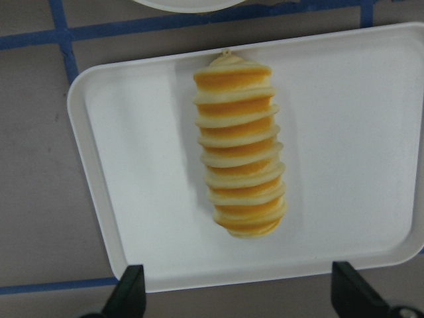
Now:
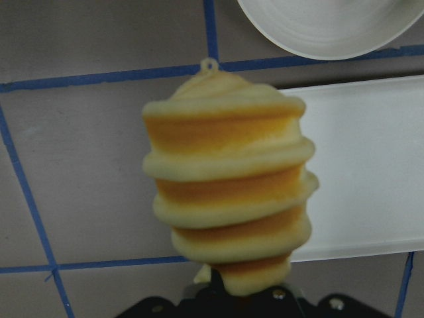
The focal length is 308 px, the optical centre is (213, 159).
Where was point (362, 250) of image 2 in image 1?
[290, 268]
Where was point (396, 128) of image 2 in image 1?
[309, 108]
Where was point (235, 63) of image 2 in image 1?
[89, 28]
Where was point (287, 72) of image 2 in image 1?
[158, 38]
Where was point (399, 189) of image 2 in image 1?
[326, 188]
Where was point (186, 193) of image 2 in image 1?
moved
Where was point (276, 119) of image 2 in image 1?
moved
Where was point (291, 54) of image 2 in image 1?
[159, 14]
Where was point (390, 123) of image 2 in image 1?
[300, 101]
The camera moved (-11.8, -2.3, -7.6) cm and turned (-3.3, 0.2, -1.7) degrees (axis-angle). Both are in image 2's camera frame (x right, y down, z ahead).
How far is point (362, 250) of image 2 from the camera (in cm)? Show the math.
Same point in image 1: (290, 268)
Lens distortion: small
Without the rotation = (290, 268) rotated by (3.3, -0.2, 1.7) degrees = (284, 250)
Disparity in x = 284 - 362 = -78 px
Pixels from centre = 284 - 213 = 71 px
Depth = (focal length * move right - pixels from centre * move ahead) / disparity = (308 * (-11.8) - 71 * (-7.6)) / (-78) = (-3634.4 - (-539.6)) / (-78) = -3094.8 / (-78) = 39.7 cm
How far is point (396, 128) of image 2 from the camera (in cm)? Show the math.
Same point in image 1: (309, 108)
Lens distortion: small
Without the rotation = (309, 108) rotated by (3.3, -0.2, 1.7) degrees = (311, 93)
Disparity in x = 311 - 396 = -85 px
Pixels from centre = 311 - 213 = 98 px
Depth = (focal length * move right - pixels from centre * move ahead) / disparity = (308 * (-11.8) - 98 * (-7.6)) / (-85) = (-3634.4 - (-744.8)) / (-85) = -2889.6 / (-85) = 34.0 cm
